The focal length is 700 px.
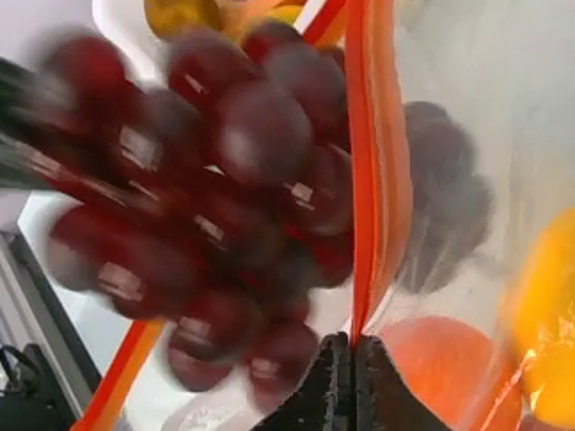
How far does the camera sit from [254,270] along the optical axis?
0.158 meters

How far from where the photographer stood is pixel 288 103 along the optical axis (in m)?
0.155

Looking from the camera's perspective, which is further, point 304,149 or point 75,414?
point 75,414

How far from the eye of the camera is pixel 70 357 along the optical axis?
2.278 ft

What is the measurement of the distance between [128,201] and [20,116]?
0.034 m

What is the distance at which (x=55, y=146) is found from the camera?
162mm

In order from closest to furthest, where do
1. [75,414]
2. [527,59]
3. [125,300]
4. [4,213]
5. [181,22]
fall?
[125,300]
[527,59]
[181,22]
[75,414]
[4,213]

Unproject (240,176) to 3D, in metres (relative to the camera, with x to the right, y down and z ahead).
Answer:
(-0.010, -0.008, 0.153)

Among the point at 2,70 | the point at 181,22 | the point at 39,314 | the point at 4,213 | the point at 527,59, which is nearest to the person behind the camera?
the point at 2,70

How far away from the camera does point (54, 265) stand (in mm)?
157

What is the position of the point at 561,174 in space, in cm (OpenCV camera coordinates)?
(13.6, -2.1, 33.6)

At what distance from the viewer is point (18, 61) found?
0.800 m

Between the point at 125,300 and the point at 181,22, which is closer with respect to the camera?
the point at 125,300

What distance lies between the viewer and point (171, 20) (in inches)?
21.22

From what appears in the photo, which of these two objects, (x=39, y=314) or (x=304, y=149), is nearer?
(x=304, y=149)

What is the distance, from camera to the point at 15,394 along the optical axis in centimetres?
68.8

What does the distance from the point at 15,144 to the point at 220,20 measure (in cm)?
41.4

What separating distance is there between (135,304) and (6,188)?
0.207ft

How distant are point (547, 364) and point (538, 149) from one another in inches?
5.14

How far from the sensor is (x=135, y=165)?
0.153m

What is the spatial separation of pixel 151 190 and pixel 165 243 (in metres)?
0.012

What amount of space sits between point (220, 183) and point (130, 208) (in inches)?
0.81

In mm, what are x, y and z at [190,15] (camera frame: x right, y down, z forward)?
(-71, -149, 540)
